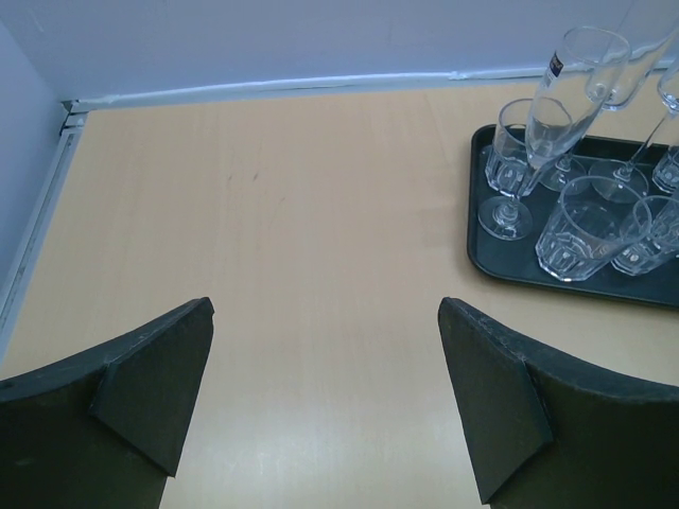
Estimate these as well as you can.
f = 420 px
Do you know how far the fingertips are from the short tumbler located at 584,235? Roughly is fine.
~339 mm
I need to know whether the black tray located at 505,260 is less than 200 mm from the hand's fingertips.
no
